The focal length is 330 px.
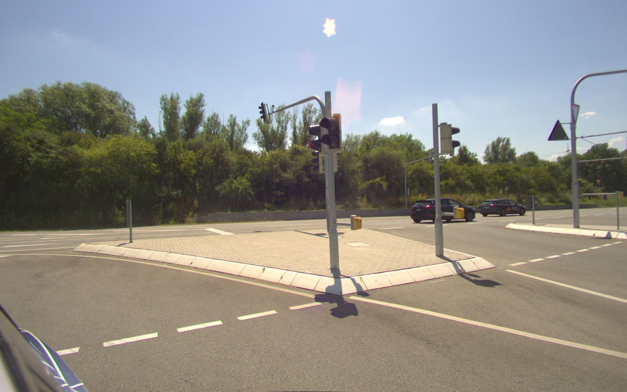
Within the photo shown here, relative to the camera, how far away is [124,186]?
28500mm

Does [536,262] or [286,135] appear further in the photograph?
[286,135]

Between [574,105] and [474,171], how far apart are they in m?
41.0

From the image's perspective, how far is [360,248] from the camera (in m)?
8.36

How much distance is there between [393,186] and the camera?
44.1 meters

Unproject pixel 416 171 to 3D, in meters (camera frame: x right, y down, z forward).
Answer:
(14.72, -3.17, 44.59)

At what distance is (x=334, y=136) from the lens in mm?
5438

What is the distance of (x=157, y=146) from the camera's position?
28.8 metres

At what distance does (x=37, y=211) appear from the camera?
2488 cm

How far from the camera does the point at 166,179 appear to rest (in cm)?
2959

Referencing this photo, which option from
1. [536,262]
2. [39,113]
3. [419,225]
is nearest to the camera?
[536,262]

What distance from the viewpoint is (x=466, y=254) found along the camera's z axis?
7.07 m

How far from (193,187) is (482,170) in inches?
1639

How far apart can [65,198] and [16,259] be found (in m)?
21.0

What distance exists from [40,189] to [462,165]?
54.1m

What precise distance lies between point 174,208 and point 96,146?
7.64m

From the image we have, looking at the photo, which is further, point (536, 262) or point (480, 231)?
point (480, 231)

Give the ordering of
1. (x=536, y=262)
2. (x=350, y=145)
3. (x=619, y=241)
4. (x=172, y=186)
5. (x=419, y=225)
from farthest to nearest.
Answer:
(x=350, y=145)
(x=172, y=186)
(x=419, y=225)
(x=619, y=241)
(x=536, y=262)

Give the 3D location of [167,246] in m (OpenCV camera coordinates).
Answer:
(-3.83, 1.37, 8.83)

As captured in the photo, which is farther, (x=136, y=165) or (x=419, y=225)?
(x=136, y=165)

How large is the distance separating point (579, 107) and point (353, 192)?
27.1 meters

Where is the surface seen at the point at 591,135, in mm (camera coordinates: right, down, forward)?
(9938, -2041, 11429)

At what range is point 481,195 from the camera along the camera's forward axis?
47948 mm
